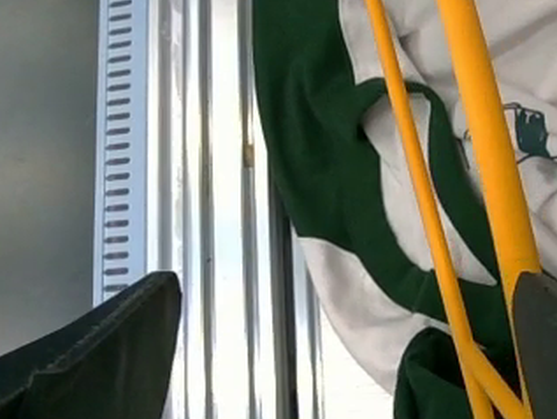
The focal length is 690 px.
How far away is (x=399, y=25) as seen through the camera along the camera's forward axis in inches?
16.13

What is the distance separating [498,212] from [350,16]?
274mm

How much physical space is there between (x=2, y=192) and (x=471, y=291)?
354 mm

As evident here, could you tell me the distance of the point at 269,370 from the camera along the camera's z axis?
432 mm

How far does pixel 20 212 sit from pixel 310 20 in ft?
0.83

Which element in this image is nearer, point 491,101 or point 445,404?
point 491,101

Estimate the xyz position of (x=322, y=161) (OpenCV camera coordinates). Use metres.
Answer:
(0.028, -0.031, 0.437)

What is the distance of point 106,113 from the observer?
1.658 feet

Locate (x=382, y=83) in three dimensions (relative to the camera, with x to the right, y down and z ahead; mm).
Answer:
(60, -73, 395)

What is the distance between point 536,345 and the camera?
12.8 cm

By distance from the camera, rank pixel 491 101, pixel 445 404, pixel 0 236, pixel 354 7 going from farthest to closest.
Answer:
pixel 0 236 > pixel 354 7 > pixel 445 404 > pixel 491 101

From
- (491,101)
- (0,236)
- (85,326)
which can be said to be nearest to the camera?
(85,326)

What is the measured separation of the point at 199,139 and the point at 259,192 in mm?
58

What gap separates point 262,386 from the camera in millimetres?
433

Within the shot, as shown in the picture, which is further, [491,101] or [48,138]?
[48,138]

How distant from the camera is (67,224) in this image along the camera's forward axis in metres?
0.50

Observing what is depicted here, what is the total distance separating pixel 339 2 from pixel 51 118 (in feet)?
0.79

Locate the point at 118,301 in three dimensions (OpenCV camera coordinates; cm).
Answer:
(-2.9, 1.7, 12.9)

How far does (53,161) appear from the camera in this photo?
51.5cm

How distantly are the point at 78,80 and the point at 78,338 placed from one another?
442 mm

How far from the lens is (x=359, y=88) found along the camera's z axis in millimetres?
404

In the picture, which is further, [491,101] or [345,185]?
[345,185]

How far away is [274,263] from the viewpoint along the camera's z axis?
445 millimetres
